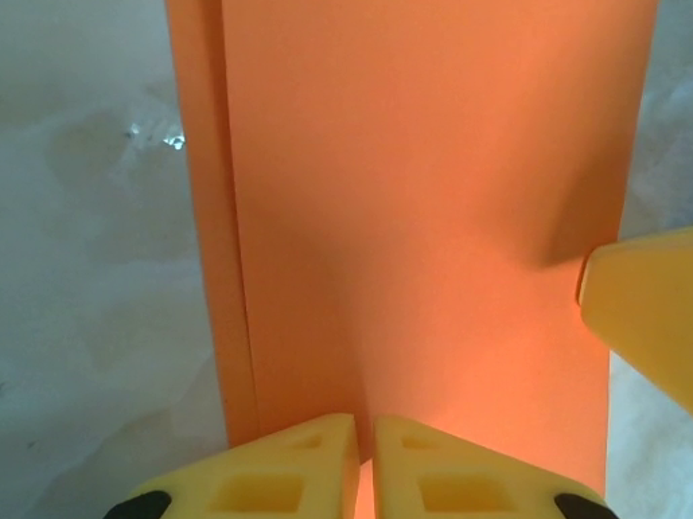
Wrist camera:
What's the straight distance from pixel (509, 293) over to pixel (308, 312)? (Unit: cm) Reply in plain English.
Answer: Just about 4.6cm.
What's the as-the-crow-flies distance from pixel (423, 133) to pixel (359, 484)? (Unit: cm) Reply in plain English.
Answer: Roughly 6.4cm in a straight line.
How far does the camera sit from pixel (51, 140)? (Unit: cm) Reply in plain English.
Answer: The depth is 6.1cm.
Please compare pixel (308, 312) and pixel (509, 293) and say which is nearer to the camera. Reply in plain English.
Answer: Pretty sure it's pixel (308, 312).
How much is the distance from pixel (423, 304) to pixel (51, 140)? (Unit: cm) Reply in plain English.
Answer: I get 6.3cm.
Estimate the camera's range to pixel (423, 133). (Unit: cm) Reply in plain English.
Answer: The camera is 8.7cm from pixel (423, 133).
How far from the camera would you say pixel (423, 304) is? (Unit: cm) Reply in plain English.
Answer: It's 9.5cm away.
